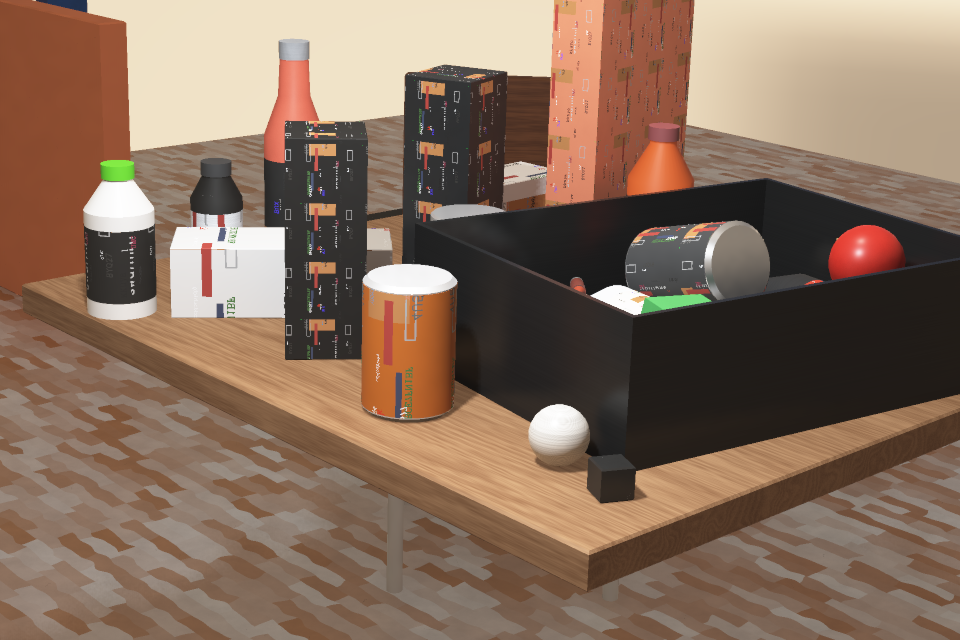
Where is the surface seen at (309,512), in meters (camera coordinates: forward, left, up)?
(3.294, 0.331, -0.373)

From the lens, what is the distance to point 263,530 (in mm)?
3209

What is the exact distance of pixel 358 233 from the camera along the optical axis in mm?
1432

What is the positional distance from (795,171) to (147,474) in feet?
11.79

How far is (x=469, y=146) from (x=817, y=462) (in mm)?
480

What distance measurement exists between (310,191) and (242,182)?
4589mm

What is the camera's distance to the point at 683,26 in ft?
5.74

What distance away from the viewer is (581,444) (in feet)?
4.04

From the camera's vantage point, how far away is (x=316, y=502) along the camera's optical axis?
3.34m

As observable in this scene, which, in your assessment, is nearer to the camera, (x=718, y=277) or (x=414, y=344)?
(x=414, y=344)

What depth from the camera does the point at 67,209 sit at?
429.0cm

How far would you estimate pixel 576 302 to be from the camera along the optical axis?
1.26m

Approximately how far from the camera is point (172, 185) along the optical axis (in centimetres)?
586.3

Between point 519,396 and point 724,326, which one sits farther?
point 519,396

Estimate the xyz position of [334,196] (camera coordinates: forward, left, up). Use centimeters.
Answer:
(142.0, 12.2, 10.3)

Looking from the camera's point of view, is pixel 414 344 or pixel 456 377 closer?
pixel 414 344

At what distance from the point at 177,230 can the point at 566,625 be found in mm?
1482

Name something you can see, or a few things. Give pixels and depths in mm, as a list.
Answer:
- bottle (120,247): 1531 mm
- can (408,342): 1302 mm
